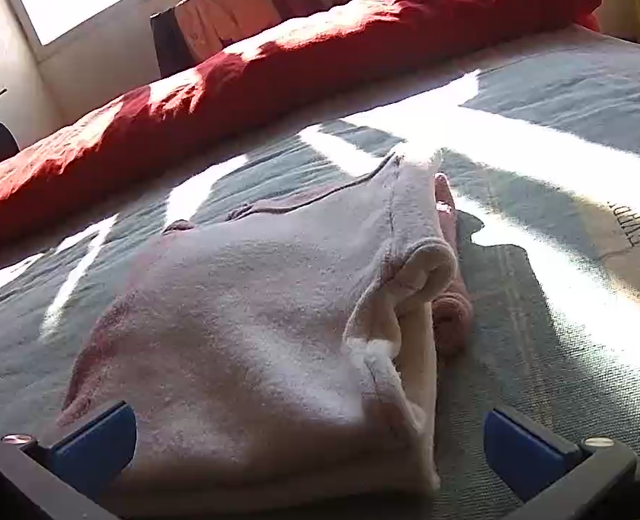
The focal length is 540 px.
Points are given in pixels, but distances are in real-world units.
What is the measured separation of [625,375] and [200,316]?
0.22 metres

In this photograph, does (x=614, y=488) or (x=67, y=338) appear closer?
(x=614, y=488)

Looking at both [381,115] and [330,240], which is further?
[381,115]

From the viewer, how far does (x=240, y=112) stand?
92.0cm

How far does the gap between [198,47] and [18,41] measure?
1.31 meters

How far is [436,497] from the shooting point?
0.20 m

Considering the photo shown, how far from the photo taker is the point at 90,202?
988 millimetres

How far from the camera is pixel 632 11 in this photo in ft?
7.09

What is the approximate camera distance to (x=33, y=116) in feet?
7.94

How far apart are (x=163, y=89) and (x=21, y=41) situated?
80.72 inches

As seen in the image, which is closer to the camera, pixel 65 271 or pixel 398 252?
pixel 398 252

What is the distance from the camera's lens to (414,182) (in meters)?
0.31

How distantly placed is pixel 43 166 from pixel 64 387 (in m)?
0.79

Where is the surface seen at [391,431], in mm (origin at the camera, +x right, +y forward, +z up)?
(26, 189, -62)

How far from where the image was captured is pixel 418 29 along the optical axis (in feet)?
2.82

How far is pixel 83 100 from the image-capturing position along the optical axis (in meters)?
2.62

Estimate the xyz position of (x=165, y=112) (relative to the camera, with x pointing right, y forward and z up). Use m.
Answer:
(-0.285, 0.952, 0.275)
